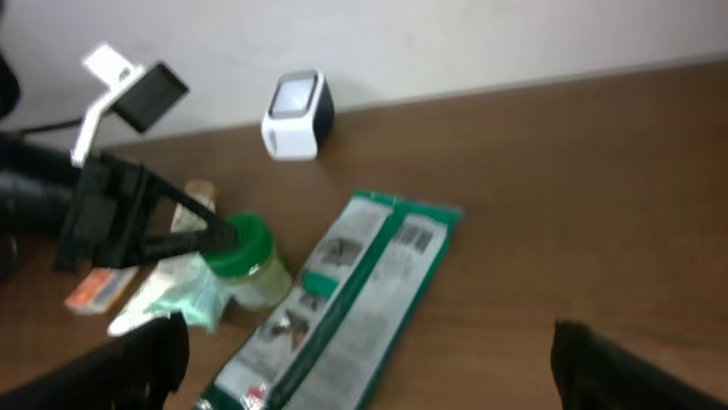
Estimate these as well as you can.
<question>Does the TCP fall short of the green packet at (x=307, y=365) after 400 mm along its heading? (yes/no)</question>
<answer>No</answer>
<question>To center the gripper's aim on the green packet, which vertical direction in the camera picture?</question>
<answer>Down</answer>
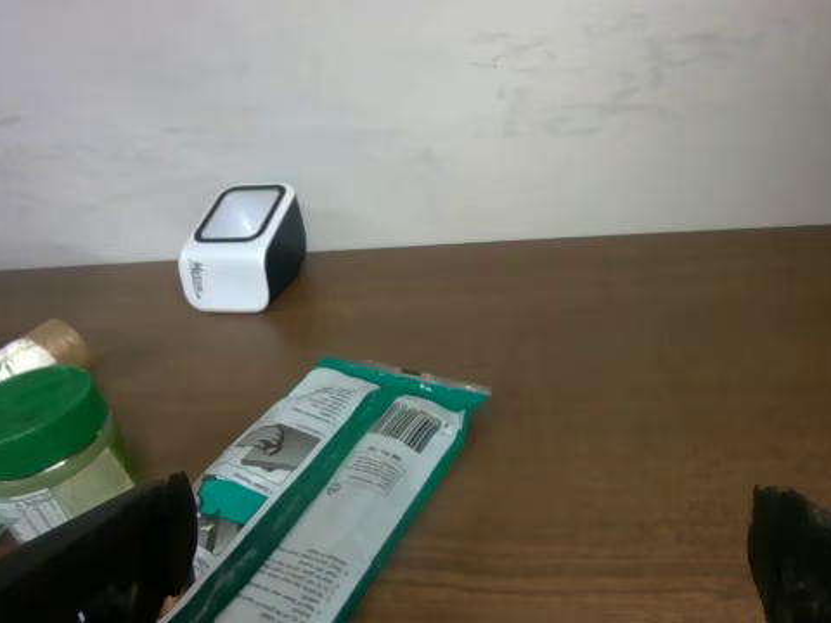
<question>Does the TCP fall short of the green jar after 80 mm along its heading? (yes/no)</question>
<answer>Yes</answer>
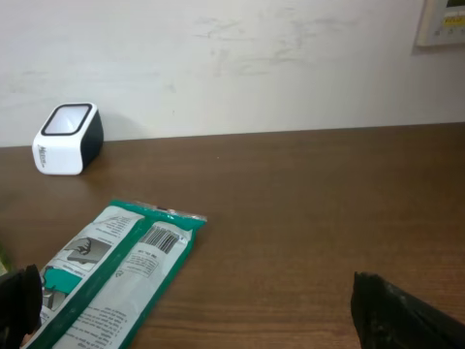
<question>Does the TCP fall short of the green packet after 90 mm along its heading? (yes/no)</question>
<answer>Yes</answer>
